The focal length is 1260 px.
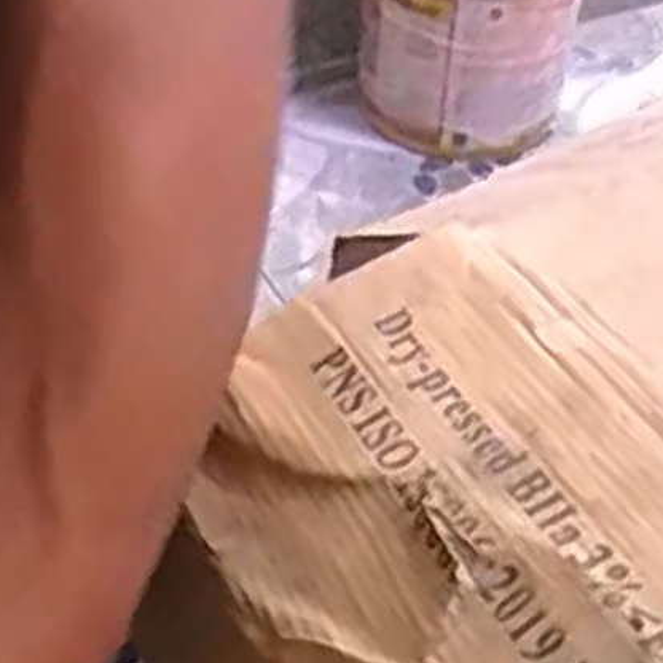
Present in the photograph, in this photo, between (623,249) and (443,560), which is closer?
(443,560)

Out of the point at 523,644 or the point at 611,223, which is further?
the point at 611,223

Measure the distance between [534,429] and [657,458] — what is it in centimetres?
2.7

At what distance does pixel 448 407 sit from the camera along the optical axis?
28.6 centimetres

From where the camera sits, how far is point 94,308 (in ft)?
0.797

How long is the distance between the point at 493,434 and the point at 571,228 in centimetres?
7.4

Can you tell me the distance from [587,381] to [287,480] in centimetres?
7.2

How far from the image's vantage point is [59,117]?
9.69 inches

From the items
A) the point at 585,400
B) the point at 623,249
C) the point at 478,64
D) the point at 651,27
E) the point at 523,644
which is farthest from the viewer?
the point at 651,27

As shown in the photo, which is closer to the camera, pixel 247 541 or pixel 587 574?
pixel 587 574

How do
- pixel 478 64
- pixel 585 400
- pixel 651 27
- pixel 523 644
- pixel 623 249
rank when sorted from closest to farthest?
1. pixel 523 644
2. pixel 585 400
3. pixel 623 249
4. pixel 478 64
5. pixel 651 27

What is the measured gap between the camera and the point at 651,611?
0.799ft

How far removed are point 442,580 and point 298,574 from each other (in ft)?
0.117

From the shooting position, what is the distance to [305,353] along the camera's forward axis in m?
0.304

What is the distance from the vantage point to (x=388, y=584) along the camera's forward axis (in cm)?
26.4

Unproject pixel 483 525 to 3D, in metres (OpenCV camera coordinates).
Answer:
(0.032, 0.040, 0.262)

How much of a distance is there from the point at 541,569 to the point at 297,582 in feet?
0.182

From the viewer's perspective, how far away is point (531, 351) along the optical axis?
29.3 centimetres

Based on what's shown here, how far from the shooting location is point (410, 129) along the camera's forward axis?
974 millimetres

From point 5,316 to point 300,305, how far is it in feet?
0.284

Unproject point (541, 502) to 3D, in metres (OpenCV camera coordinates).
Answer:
(0.044, 0.036, 0.266)

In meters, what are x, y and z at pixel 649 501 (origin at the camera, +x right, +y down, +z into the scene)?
(0.066, 0.035, 0.261)

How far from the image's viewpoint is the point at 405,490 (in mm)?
271
